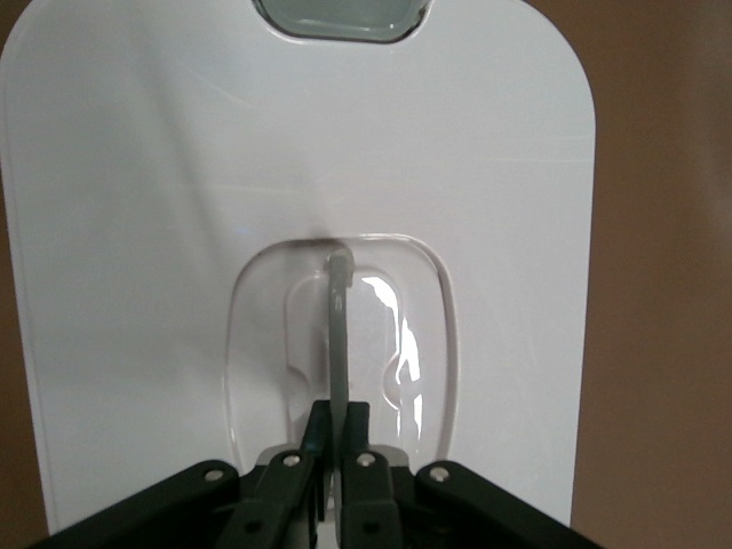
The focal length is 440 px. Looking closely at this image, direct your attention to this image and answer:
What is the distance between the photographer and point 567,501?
22.6 cm

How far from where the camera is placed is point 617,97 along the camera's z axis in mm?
395

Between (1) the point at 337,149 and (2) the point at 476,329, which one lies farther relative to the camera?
(2) the point at 476,329

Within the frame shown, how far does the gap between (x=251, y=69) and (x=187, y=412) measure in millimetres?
143

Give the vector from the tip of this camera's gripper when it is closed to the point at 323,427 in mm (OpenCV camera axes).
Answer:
(-4, -15, -23)

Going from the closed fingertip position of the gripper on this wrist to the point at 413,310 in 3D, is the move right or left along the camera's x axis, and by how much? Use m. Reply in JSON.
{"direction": "right", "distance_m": 0.031}

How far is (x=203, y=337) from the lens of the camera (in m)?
0.185

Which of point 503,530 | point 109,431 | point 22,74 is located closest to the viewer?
point 503,530

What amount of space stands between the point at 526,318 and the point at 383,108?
0.118 m

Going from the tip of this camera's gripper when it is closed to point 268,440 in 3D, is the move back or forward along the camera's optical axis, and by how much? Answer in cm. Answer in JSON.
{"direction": "forward", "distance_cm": 3.2}

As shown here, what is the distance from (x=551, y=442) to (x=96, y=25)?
0.265 metres

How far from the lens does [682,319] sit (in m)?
0.442

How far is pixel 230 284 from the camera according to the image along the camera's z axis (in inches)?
7.26

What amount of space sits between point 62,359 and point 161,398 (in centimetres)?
4.0

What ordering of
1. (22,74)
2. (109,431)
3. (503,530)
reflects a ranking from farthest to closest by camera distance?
1. (109,431)
2. (22,74)
3. (503,530)

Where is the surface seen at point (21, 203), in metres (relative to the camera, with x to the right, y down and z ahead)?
(-0.129, -0.028, 0.162)

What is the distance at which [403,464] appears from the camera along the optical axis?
126 mm

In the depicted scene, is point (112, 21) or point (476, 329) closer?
point (112, 21)

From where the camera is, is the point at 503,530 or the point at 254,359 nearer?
the point at 503,530

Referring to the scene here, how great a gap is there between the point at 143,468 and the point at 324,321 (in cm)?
9.8

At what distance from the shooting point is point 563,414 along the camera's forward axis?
22.2 centimetres

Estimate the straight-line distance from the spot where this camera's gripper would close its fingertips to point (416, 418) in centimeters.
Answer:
5.6

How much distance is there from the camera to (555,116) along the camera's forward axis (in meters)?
0.202

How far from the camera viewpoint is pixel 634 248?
16.47 inches

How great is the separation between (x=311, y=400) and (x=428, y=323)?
6.3 cm

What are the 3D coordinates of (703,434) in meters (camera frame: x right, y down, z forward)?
(0.355, 0.164, 0.466)

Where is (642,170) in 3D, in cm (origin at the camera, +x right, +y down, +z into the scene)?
(25.5, -10.1, 41.0)
